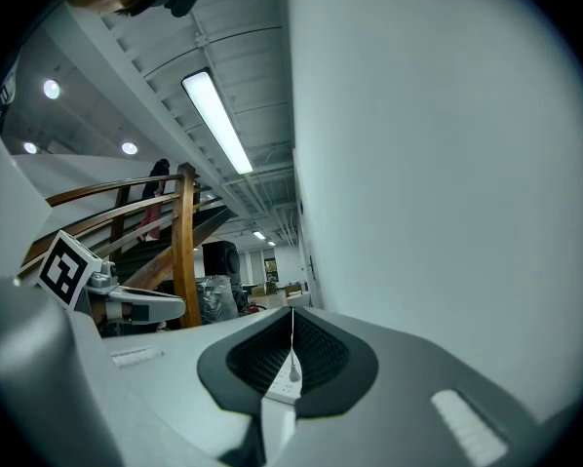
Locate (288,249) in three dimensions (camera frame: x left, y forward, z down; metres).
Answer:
(0.104, 4.438, 0.470)

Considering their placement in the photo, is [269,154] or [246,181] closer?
[269,154]

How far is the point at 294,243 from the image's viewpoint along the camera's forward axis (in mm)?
4344

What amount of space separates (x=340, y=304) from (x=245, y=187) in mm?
1989

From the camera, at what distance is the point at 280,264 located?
4.310 m

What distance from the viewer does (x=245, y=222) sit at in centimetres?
356.2

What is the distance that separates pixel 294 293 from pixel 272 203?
2702 millimetres

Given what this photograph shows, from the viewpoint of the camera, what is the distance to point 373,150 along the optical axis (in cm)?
22.1

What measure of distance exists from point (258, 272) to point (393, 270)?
433.3cm

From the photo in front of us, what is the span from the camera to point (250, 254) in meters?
4.431

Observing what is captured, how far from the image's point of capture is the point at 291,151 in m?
1.797

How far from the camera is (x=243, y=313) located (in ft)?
6.964

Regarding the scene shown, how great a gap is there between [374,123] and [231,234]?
393.8 centimetres

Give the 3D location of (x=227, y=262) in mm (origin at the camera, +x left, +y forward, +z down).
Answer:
(1125, 2470, 512)

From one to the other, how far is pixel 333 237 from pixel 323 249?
0.933ft

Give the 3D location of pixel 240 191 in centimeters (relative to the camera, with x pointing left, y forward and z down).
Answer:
(92.1, 255.5, -75.8)

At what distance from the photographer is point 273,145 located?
1654mm

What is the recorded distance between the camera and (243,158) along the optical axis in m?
1.387

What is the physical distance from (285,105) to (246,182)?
3.656 ft

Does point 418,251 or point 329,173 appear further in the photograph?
point 329,173

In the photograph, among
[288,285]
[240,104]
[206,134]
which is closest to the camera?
[240,104]

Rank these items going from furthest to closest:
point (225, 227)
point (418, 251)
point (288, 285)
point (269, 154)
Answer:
point (288, 285)
point (225, 227)
point (269, 154)
point (418, 251)

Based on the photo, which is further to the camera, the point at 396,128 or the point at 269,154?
the point at 269,154
